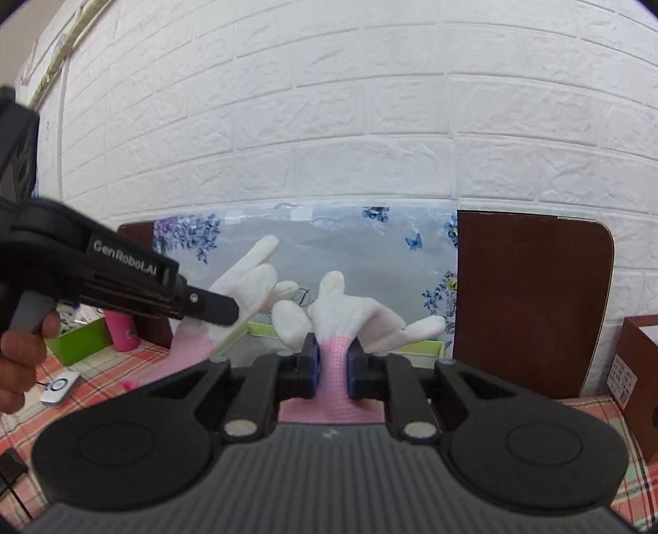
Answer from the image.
Query: In this image, which is closer: the surface at x=90, y=104 or the surface at x=358, y=466?
Result: surface at x=358, y=466
Query: How much distance lies between the surface at x=358, y=466 and the surface at x=179, y=107, point to point (cm)? Round it. Digits only.
Result: 55
Query: How far away from the viewer does the surface at x=212, y=308 sit (cm)? Round it. Digits only.
Result: 17
Query: Give me the depth of the surface at x=390, y=41. In cm, please. Round it. Digits only.
Result: 30
Query: Could you figure out which of the surface at x=155, y=82 and the surface at x=103, y=337 is farther away?
Result: surface at x=103, y=337
Query: Roughly how far is the surface at x=390, y=41 from the surface at x=90, y=104 in the actual scene (cm)? Round it. Digits only.
Result: 72
